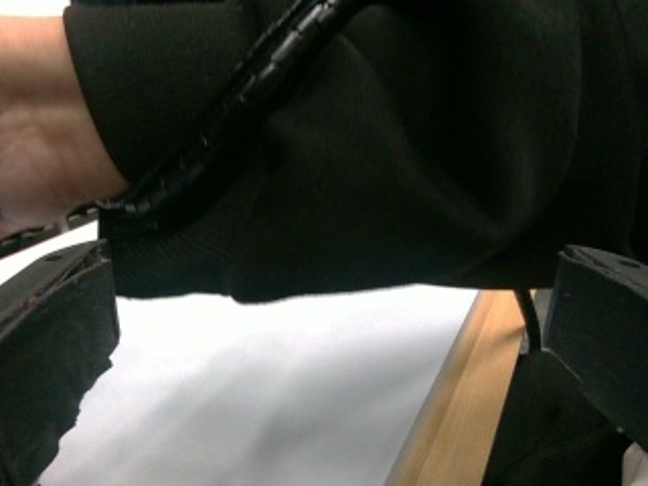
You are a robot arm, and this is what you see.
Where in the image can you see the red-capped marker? I don't see any red-capped marker in this image.
Using depth, how far is point 628,118 from point 505,387? (Unit: centimetres) No need to be exact. 19cm
Find a white mat. Give the pixel, then the depth in centimetres. 266,385, 30cm
